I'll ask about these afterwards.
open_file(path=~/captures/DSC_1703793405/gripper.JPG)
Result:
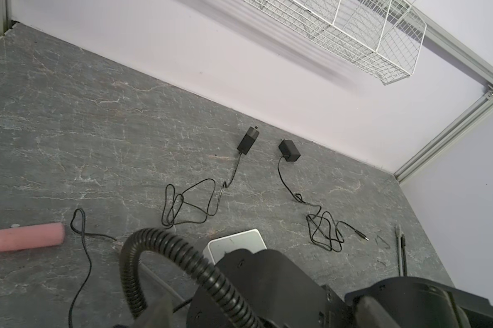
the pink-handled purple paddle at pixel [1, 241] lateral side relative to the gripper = left
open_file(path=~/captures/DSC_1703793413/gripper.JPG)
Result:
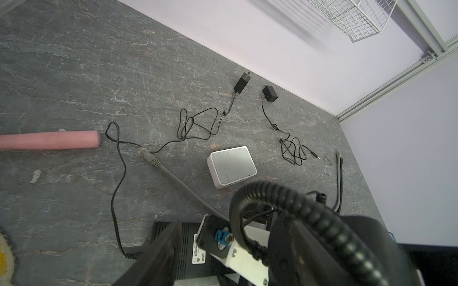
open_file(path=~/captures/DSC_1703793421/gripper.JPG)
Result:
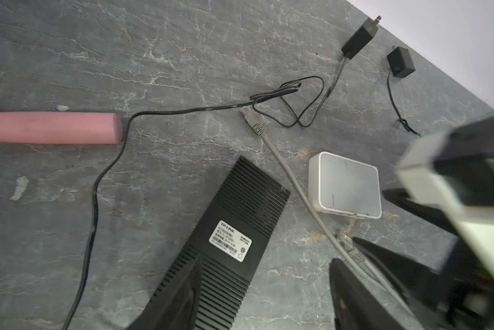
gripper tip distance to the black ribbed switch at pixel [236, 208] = 3.6 in
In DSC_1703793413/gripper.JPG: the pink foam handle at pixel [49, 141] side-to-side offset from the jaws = 9.6 in left
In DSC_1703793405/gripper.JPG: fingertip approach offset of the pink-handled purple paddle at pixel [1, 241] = 6.8 in
